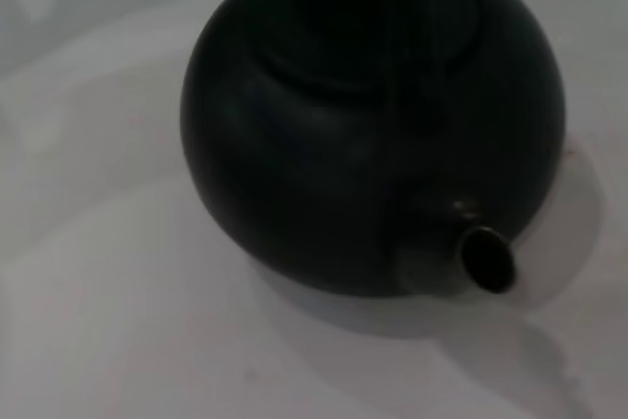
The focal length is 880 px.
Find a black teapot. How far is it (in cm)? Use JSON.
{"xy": [374, 103], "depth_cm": 25.7}
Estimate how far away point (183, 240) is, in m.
0.346
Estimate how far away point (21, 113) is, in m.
0.390
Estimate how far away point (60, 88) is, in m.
0.399
